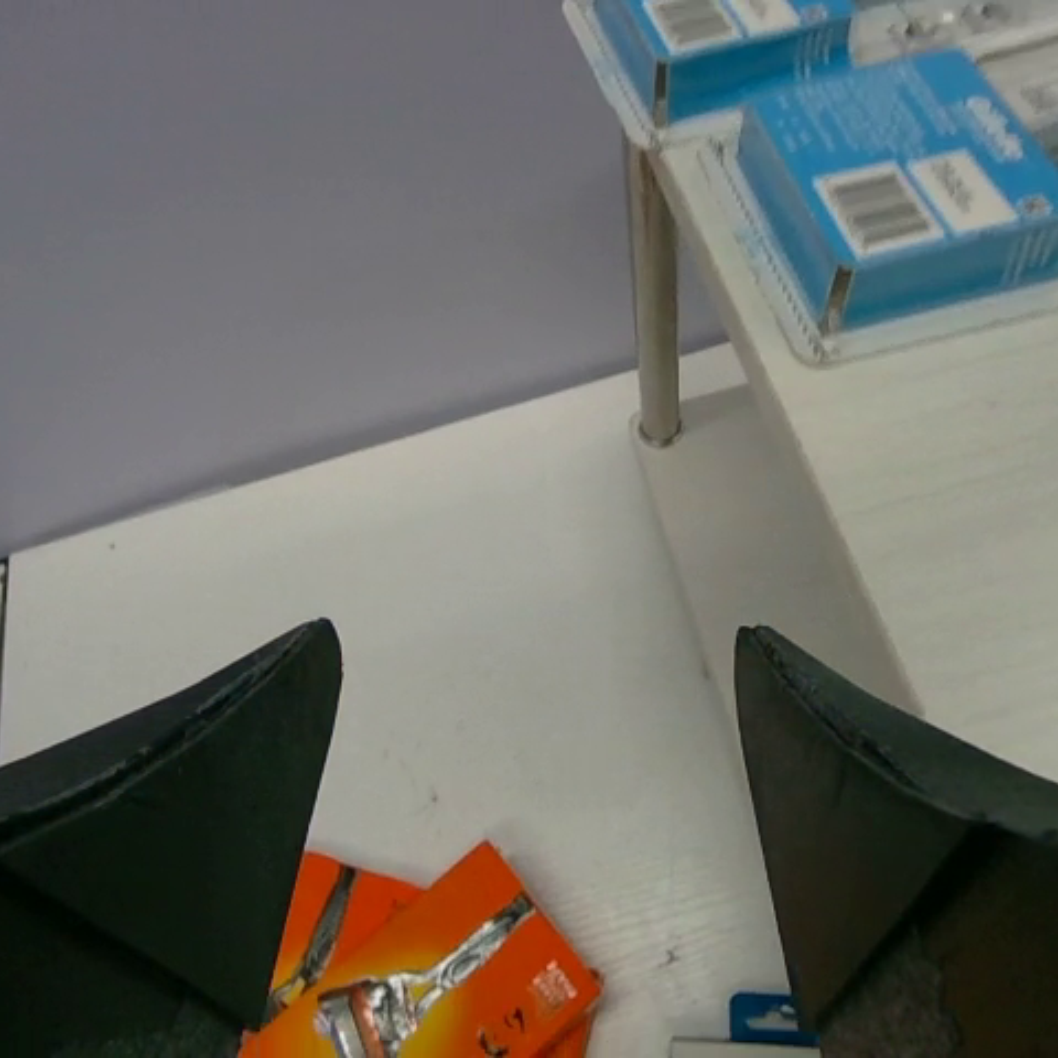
[request] width check, the blue-and-white box @ (909, 197) vs 40 millimetres: is it wider
Write 1 for yes and 0 for no.
[reply] 1
[request] What's the distance between the blue-and-white box @ (909, 197) and the shelf leg @ (649, 214), in millimeters?
[reply] 190 millimetres.
